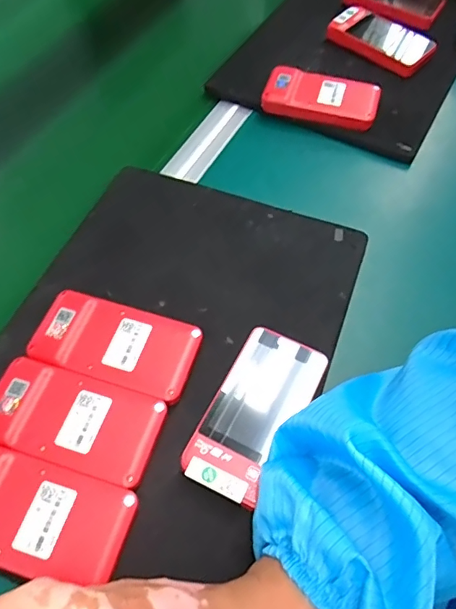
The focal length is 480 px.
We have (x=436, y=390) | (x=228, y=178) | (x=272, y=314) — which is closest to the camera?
(x=436, y=390)

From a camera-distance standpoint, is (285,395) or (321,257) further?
(321,257)

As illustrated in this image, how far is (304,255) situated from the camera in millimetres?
425

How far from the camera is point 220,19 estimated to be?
5.065 ft

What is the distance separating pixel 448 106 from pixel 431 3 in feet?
0.666

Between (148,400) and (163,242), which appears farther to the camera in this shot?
(163,242)

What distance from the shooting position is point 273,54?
581 millimetres

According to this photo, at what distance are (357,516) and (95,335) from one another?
217 mm

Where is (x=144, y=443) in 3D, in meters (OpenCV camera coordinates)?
(-0.056, 0.093, 0.322)

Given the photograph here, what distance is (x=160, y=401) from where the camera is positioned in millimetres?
336

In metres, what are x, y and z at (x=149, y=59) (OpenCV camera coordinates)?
(-0.201, -0.630, 1.241)

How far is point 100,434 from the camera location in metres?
0.323

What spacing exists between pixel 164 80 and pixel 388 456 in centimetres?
127.5

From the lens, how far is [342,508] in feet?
0.869

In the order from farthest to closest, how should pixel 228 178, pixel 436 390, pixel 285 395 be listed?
pixel 228 178 > pixel 285 395 > pixel 436 390

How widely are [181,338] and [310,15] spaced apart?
0.502 meters

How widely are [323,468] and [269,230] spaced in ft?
0.721

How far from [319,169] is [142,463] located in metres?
0.327

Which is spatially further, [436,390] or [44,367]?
[44,367]

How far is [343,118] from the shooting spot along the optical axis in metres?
0.507

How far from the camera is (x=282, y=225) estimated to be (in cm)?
44.2

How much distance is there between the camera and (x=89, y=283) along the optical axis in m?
0.406

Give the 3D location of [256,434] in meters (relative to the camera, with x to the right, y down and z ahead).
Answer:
(0.019, 0.087, 0.321)
